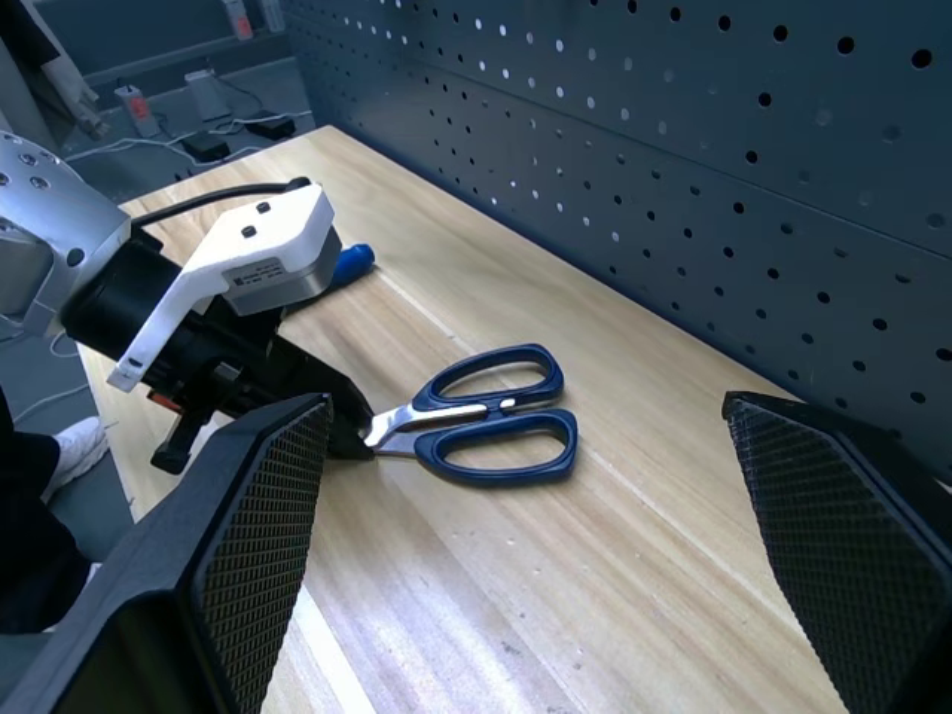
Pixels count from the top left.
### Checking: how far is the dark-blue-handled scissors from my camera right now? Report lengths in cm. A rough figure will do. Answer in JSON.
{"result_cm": 30}

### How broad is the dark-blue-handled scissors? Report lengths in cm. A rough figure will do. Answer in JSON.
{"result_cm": 10}

